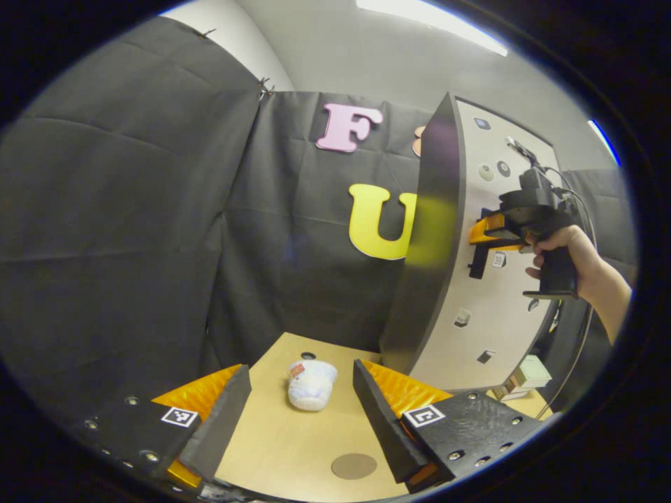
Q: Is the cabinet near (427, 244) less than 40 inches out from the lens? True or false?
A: True.
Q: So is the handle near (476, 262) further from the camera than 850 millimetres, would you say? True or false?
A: False.
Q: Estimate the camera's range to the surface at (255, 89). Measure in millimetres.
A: It's about 848 millimetres away.
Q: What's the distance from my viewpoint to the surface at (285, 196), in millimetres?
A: Depth: 880 millimetres.
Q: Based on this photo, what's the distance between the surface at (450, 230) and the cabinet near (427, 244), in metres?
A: They're about 0.134 metres apart.
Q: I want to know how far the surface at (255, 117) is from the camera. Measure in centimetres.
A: Looks like 88.2 centimetres.
